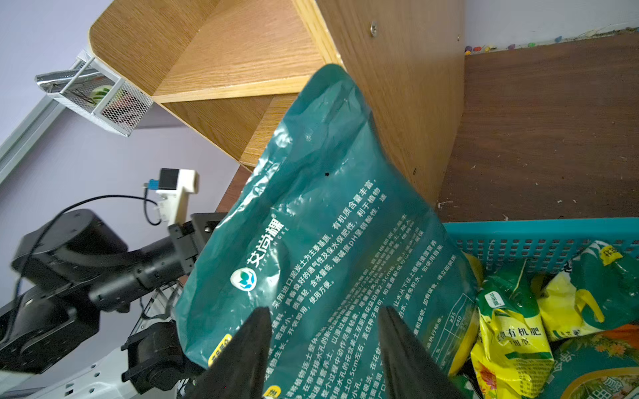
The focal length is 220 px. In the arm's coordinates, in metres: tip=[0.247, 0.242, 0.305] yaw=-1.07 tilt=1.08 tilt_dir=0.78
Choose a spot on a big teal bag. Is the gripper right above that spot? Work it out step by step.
Big teal bag: pixel (329, 243)
Spot straight below the gripper: (418, 335)
Offset right in the image ≈ -0.012 m
Offset up in the image ≈ 0.045 m
Image right, in the arm's axes = (cos(yaw), sin(yaw)) = (cos(-1.07), sin(-1.07)) = (0.480, -0.877)
Image up, in the arm's axes = (-sin(yaw), cos(yaw)) = (0.877, 0.480)
Move = offset right × image right + offset up × image up = -0.012 × (0.480, -0.877) + 0.045 × (0.877, 0.480) = (0.034, 0.032) m
Target = tip + move = (0.247, 0.242) + (0.034, 0.032) = (0.281, 0.274) m
Distance to move = √(0.034² + 0.032²) = 0.047 m
Lined up (within 0.02 m)? 0.047 ≥ 0.02, so no
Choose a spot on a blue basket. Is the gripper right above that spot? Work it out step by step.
Blue basket: pixel (546, 241)
Spot straight below the gripper: (418, 335)
Offset right in the image ≈ 0.154 m
Offset up in the image ≈ 0.077 m
Image right, in the arm's axes = (cos(yaw), sin(yaw)) = (cos(-1.07), sin(-1.07)) = (0.480, -0.877)
Image up, in the arm's axes = (-sin(yaw), cos(yaw)) = (0.877, 0.480)
Move = offset right × image right + offset up × image up = 0.154 × (0.480, -0.877) + 0.077 × (0.877, 0.480) = (0.141, -0.098) m
Target = tip + move = (0.247, 0.242) + (0.141, -0.098) = (0.388, 0.144) m
Distance to move = √(0.141² + (-0.098)²) = 0.172 m
Lined up (within 0.02 m)? 0.172 ≥ 0.02, so no
